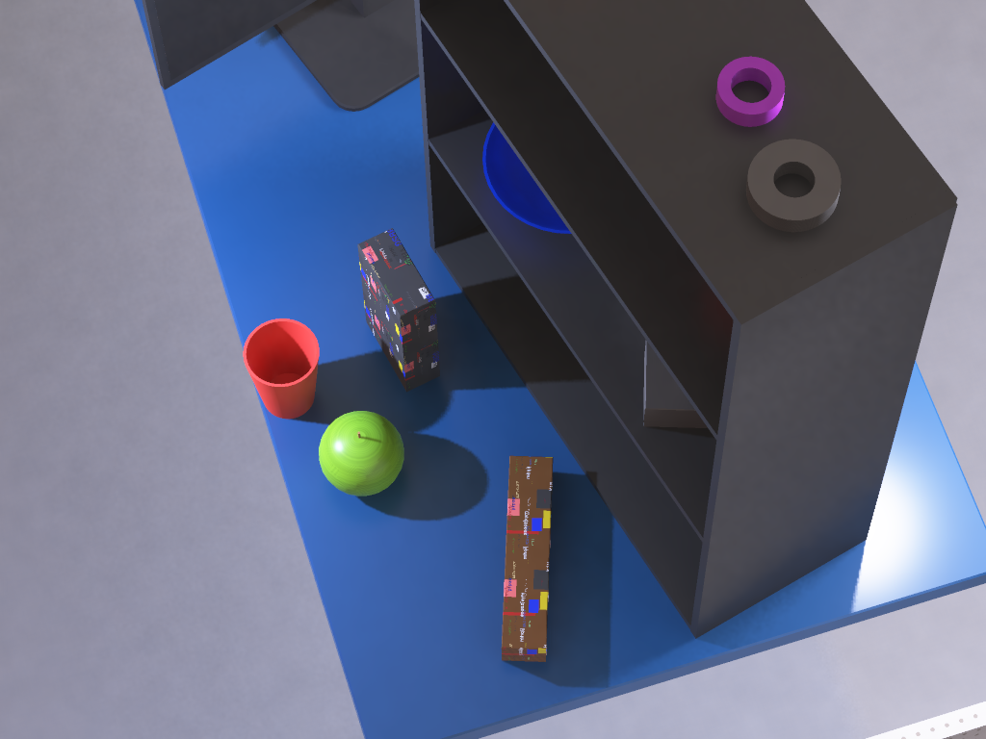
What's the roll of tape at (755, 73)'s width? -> 0.05m
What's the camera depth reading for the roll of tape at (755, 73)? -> 2.30m
